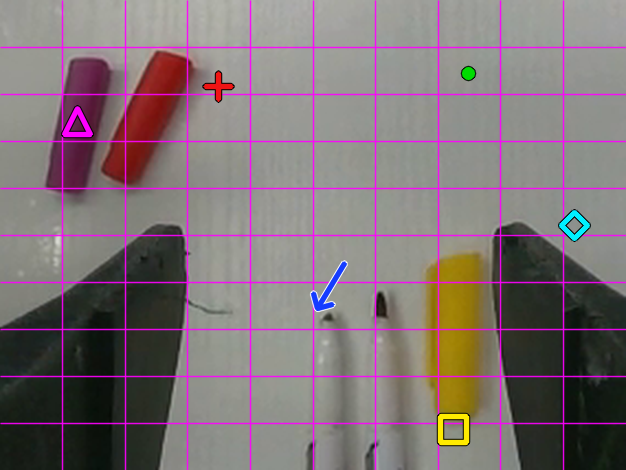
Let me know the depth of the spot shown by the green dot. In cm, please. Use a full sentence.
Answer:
The spot shown by the green dot appears at a camera distance of 22.9 cm.
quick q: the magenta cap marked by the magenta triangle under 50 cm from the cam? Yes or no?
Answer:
Yes
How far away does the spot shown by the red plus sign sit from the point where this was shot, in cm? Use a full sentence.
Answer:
From the lens, the spot shown by the red plus sign is about 25.4 cm away.
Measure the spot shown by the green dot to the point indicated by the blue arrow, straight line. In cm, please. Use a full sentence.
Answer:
As the crow flies, the spot shown by the green dot to the point indicated by the blue arrow is 7.7 cm.
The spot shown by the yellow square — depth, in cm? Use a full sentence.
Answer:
As far as I can tell, the spot shown by the yellow square is 22.8 cm from the camera.
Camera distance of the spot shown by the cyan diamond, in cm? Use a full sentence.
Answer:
The camera depth at the spot shown by the cyan diamond is 21.9 cm.
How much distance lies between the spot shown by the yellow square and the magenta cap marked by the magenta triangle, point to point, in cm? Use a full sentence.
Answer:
The segment joining the spot shown by the yellow square and the magenta cap marked by the magenta triangle has a length of 14.1 cm.
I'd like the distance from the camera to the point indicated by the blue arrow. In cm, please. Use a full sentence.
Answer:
The point indicated by the blue arrow appears at a camera distance of 24.2 cm.
